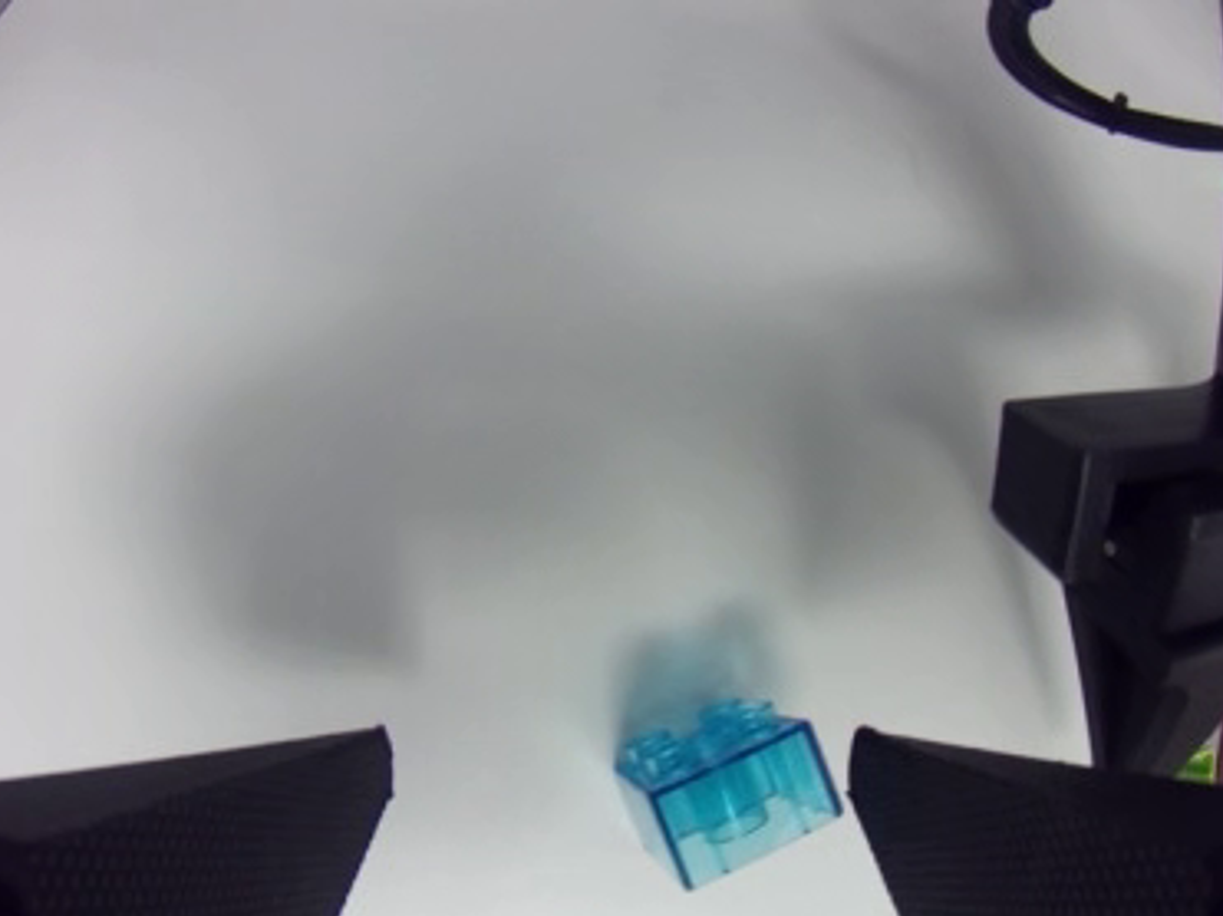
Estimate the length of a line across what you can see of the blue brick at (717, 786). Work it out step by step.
True span ≈ 3.4 cm
Opposite edges: (638, 824), (814, 740)
Span in pixels = √((814 - 638)² + (824 - 740)²) = 195 px
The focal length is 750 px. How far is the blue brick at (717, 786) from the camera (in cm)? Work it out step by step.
Distance from the camera = focal length · true span / span in pixels = 750 · 3.4 / 195 = 13.1 cm
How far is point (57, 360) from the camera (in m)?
0.133
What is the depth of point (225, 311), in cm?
14.3
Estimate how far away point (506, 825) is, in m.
0.142
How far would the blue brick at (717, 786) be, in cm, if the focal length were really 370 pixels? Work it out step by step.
Distance from the camera = focal length · true span / span in pixels = 370 · 3.4 / 195 = 6.5 cm
